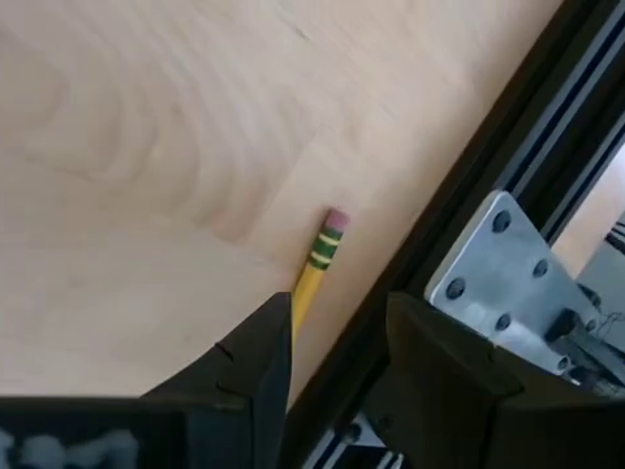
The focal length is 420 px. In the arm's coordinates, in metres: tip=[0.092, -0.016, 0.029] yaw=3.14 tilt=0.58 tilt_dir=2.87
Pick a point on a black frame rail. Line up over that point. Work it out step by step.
Black frame rail: pixel (606, 54)
Spot straight below the gripper: (267, 245)
Offset right in the picture ≈ 0.152 m
Offset up in the picture ≈ 0.052 m
Picture right, in the arm's axes = (cos(yaw), sin(yaw)) = (cos(3.14), sin(3.14)) = (-1.000, 0.002)
Picture up, in the arm's axes = (-sin(yaw), cos(yaw)) = (-0.002, -1.000)
Move = offset right × picture right + offset up × picture up = 0.152 × (-1.000, 0.002) + 0.052 × (-0.002, -1.000) = (-0.152, -0.052) m
New position = tip + move = (0.092, -0.016) + (-0.152, -0.052) = (-0.060, -0.068) m
Distance to move = √((-0.152)² + (-0.052)²) = 0.161 m
Lined up already (within 0.02 m)? 0.161 ≥ 0.02, so no
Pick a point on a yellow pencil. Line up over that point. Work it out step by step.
Yellow pencil: pixel (328, 239)
Spot straight below the gripper: (267, 245)
Offset right in the picture ≈ 0.022 m
Offset up in the picture ≈ -0.002 m
Picture right, in the arm's axes = (cos(yaw), sin(yaw)) = (cos(3.14), sin(3.14)) = (-1.000, 0.002)
Picture up, in the arm's axes = (-sin(yaw), cos(yaw)) = (-0.002, -1.000)
Move = offset right × picture right + offset up × picture up = 0.022 × (-1.000, 0.002) + (-0.002) × (-0.002, -1.000) = (-0.022, 0.002) m
New position = tip + move = (0.092, -0.016) + (-0.022, 0.002) = (0.070, -0.014) m
Distance to move = √((-0.022)² + 0.002²) = 0.022 m
Lined up already (within 0.02 m)? 0.022 ≥ 0.02, so no
